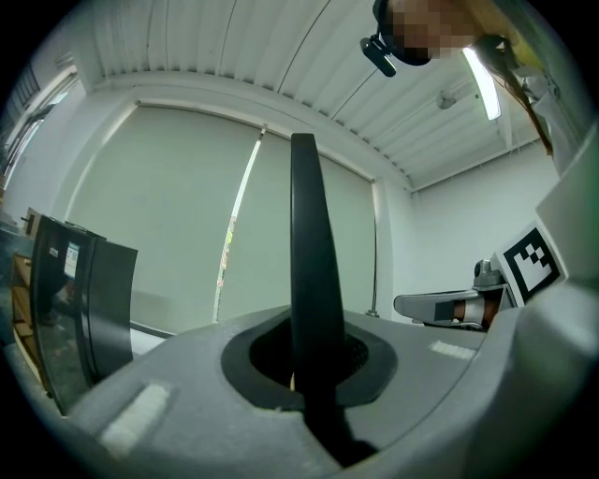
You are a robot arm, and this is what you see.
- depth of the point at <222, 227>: 0.994 meters
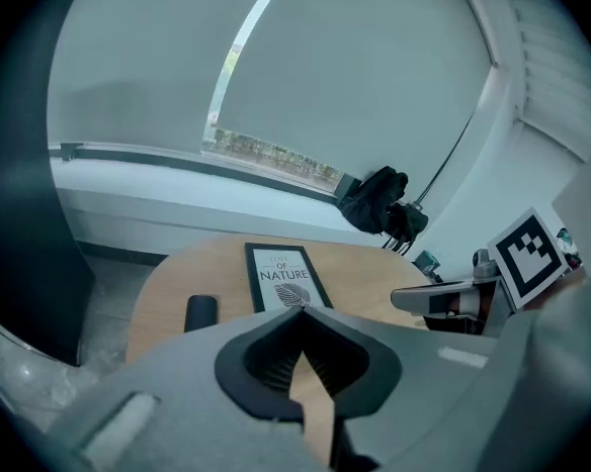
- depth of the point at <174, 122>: 0.453 meters
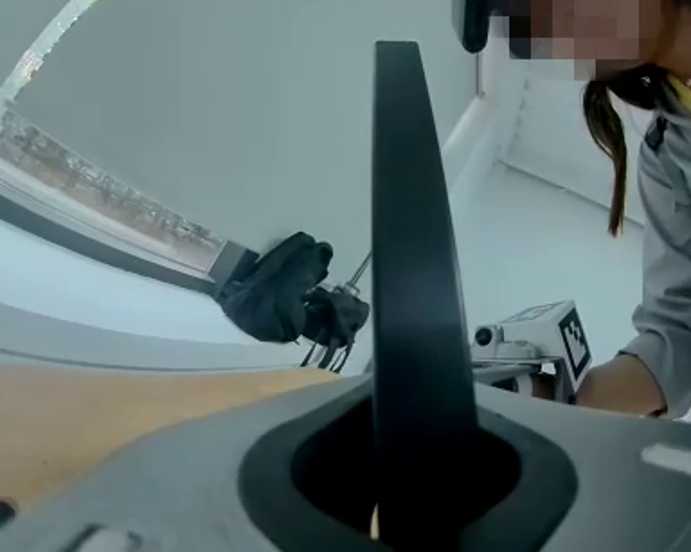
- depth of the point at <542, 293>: 2.295 meters
